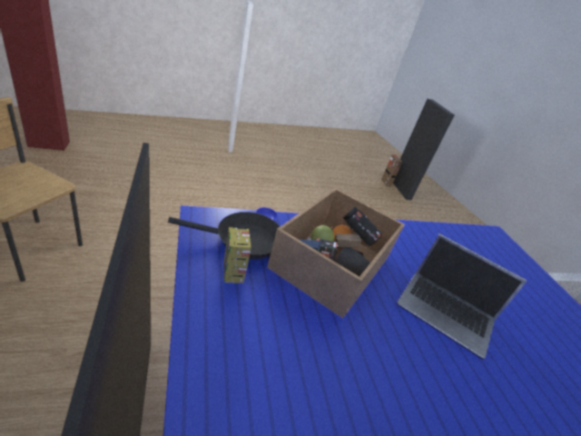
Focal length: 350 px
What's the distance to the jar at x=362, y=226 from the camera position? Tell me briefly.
Measured from the camera, the jar at x=362, y=226 is 124cm away.

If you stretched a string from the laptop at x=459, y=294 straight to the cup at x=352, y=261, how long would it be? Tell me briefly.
The vector from the laptop at x=459, y=294 to the cup at x=352, y=261 has a length of 41cm.

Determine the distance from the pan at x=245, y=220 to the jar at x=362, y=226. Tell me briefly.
distance from the pan at x=245, y=220 to the jar at x=362, y=226 is roughly 44cm

